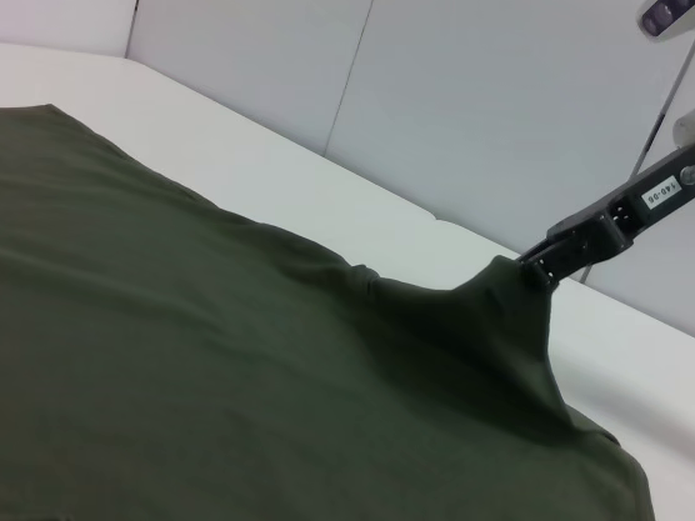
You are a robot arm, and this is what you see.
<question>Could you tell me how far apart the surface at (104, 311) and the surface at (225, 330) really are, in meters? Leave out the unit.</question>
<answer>0.075</answer>
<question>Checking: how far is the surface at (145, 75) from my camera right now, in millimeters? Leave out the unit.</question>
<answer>1081</answer>
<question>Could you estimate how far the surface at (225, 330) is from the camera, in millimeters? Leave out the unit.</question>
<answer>489</answer>
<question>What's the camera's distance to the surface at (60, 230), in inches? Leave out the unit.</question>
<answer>21.5</answer>
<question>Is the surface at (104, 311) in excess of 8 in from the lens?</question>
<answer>Yes</answer>
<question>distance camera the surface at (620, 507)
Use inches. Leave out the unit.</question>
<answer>17.4</answer>
